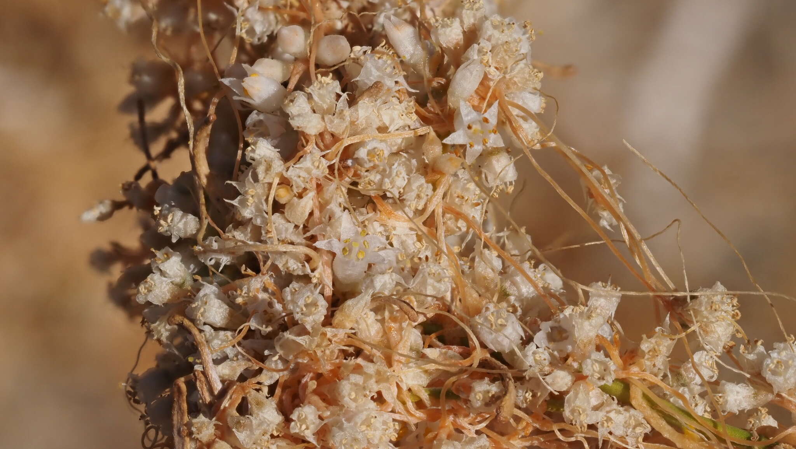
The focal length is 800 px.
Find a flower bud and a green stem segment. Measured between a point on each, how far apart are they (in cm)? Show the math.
Flower bud: pixel (404, 41), depth: about 7.3 cm
Green stem segment: pixel (666, 412), depth: about 6.8 cm
Offset in the image plane: about 4.0 cm
Depth offset = 7.3 - 6.8 = 0.5 cm
Total distance = sqrt(offset in the image plane^2 + depth offset^2) = sqrt(4.0^2 + 0.5^2) = 4.0 cm
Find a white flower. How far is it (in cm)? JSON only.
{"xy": [353, 250], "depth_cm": 6.7}
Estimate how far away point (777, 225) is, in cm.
9.1
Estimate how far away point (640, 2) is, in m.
0.095
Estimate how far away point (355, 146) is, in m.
0.070
